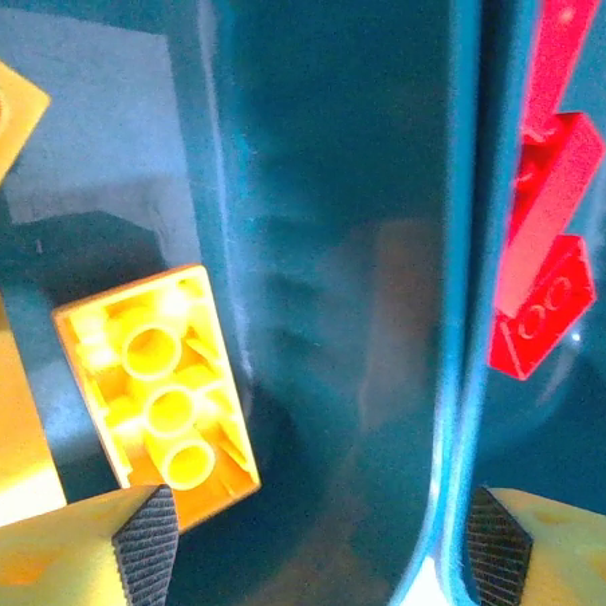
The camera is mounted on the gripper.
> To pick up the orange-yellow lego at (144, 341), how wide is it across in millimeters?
31mm
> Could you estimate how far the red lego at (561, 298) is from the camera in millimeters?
195mm
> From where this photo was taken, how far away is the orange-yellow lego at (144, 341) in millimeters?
114mm
